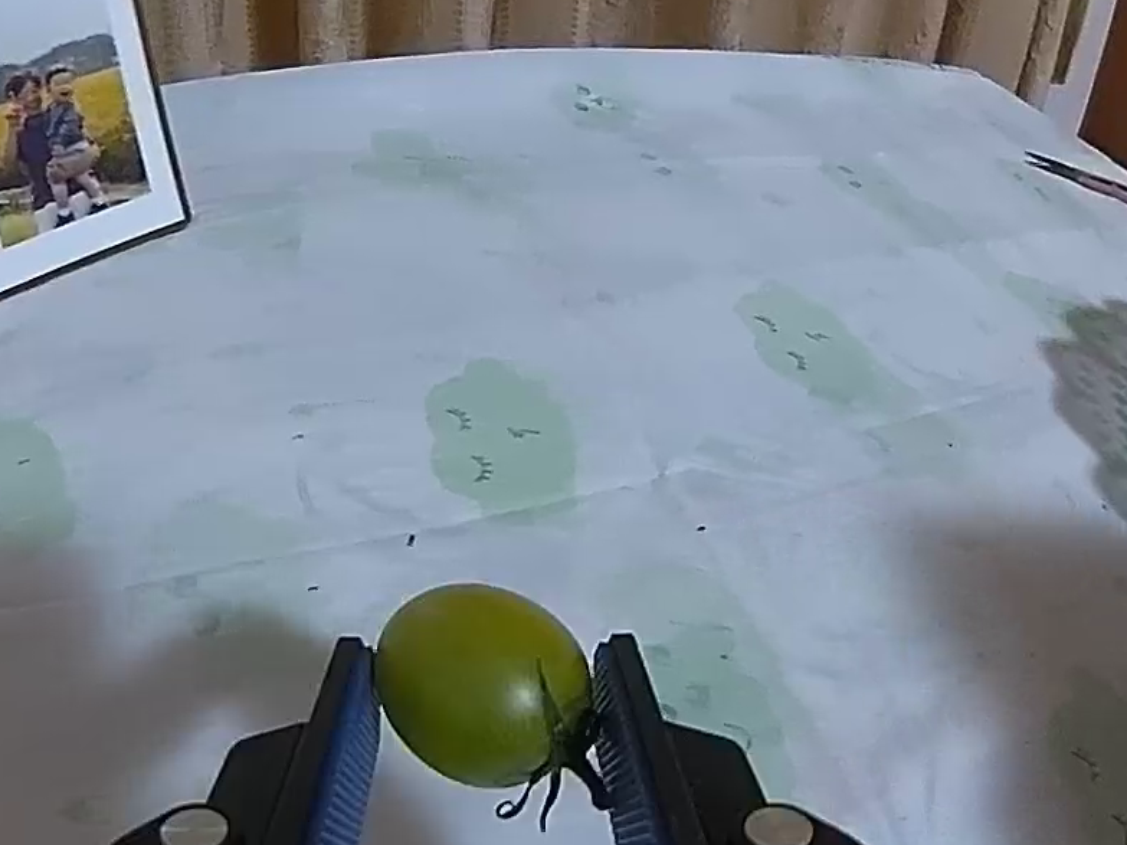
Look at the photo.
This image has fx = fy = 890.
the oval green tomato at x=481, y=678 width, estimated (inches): 1.1
